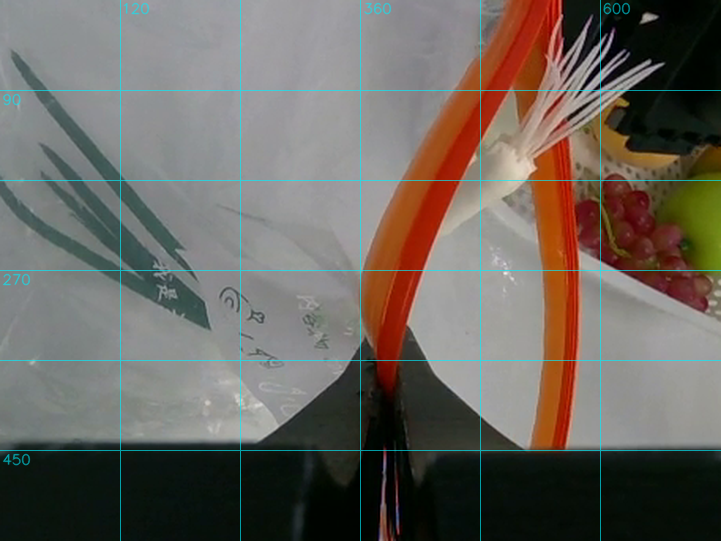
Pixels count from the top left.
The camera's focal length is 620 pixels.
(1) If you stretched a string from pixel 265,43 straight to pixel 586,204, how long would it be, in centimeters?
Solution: 25.3
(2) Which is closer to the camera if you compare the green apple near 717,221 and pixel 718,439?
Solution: green apple near 717,221
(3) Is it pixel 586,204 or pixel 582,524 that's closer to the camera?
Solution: pixel 582,524
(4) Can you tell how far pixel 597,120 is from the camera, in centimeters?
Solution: 45.1
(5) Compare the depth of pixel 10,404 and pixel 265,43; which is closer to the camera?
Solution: pixel 10,404
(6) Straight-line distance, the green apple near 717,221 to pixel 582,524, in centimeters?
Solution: 49.6
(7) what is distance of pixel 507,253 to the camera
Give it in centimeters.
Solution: 44.2
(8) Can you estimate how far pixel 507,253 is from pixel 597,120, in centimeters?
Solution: 12.3
